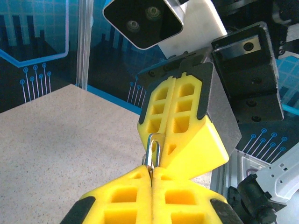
<question>Can you tell if pixel x=134, y=39 is closer to the camera than pixel x=51, y=76? Reply YES or NO.</question>
<answer>YES</answer>
<question>How far into the scene is pixel x=235, y=37, counting from the camera? A rough figure will do.</question>
<answer>around 12 centimeters</answer>
<question>Estimate how far from the lens pixel x=84, y=125 is. A rough figure will do.</question>
<answer>around 64 centimeters</answer>
